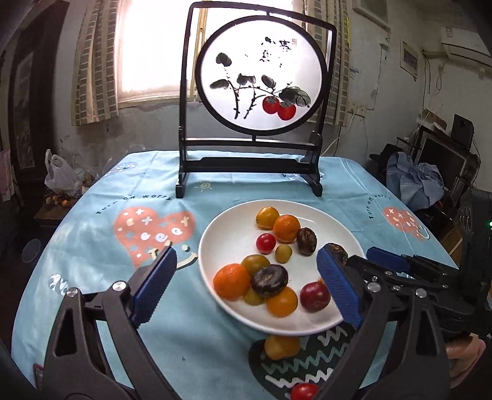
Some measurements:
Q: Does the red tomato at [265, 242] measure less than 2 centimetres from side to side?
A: No
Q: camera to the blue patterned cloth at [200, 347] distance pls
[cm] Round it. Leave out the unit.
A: 16
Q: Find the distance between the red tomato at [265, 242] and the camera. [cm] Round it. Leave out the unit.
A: 28
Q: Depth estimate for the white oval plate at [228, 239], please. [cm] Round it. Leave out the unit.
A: 30
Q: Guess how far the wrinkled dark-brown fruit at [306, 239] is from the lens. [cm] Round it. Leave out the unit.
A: 28
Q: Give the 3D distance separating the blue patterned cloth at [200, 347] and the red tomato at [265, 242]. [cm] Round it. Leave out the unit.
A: 18
